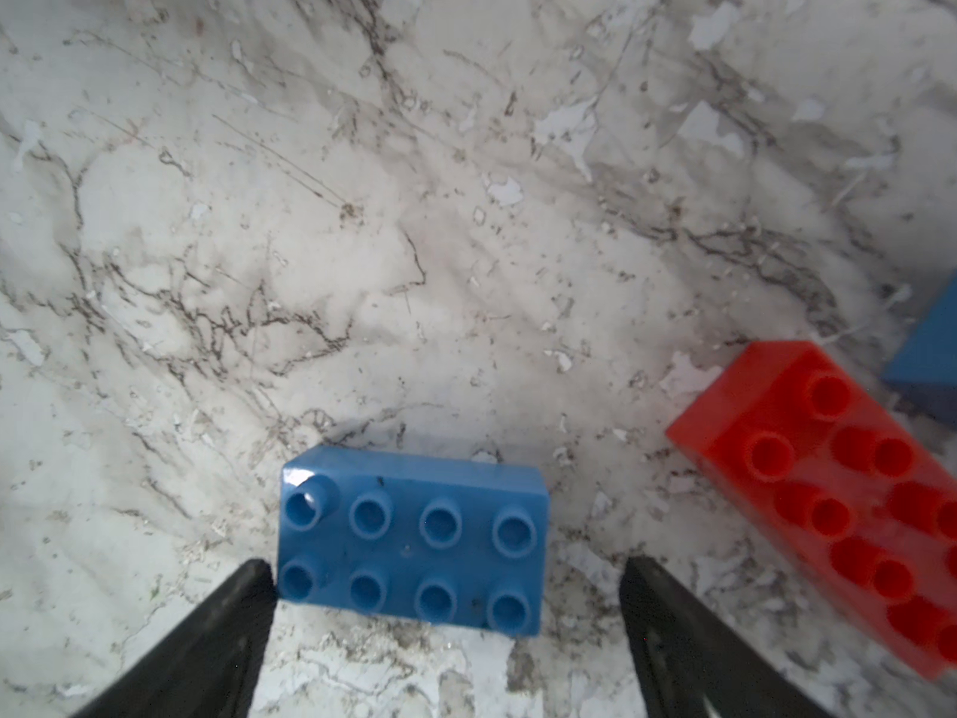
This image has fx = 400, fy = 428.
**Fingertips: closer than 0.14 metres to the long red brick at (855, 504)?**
Yes.

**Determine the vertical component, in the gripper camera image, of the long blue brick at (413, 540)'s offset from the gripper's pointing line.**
0.013 metres up.

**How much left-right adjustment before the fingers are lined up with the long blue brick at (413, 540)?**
0.006 metres to the left.

